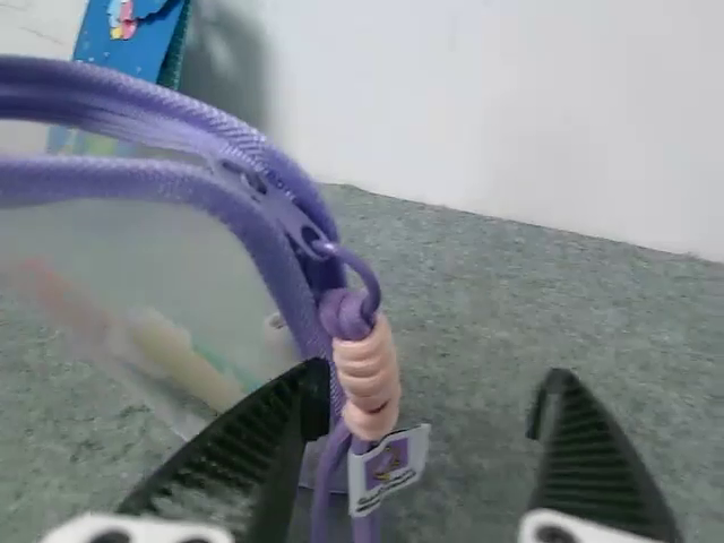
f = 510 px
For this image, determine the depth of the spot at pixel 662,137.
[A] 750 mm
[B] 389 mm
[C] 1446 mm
[B] 389 mm

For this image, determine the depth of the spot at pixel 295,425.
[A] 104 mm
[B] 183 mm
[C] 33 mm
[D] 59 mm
[A] 104 mm

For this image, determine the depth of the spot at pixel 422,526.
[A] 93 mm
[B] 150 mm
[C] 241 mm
[C] 241 mm

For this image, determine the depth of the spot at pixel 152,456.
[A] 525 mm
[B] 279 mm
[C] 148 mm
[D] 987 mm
[B] 279 mm

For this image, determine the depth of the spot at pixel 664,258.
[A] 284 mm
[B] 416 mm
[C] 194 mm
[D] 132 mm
[B] 416 mm

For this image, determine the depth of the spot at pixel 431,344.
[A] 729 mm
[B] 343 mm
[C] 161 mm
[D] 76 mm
[B] 343 mm

